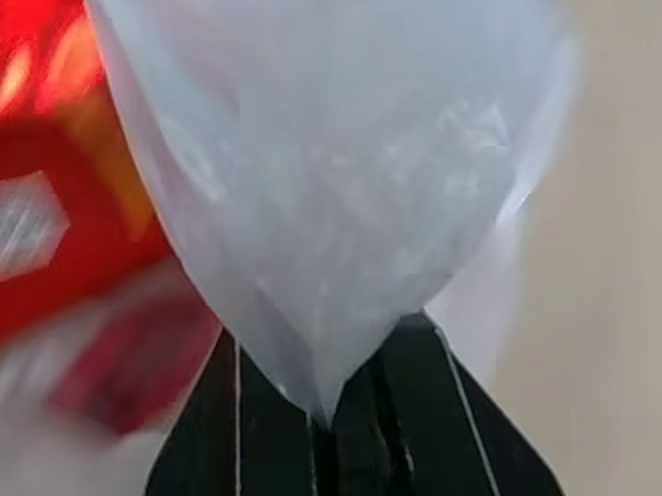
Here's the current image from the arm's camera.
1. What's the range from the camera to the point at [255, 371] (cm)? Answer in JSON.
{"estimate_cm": 6.9}
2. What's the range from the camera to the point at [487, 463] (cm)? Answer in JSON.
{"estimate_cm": 6.6}
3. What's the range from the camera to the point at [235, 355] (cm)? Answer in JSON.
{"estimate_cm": 7.0}
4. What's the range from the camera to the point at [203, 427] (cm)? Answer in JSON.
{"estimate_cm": 6.5}
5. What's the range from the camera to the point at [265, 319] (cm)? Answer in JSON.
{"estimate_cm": 7.2}
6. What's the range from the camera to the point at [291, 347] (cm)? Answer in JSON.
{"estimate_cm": 7.1}
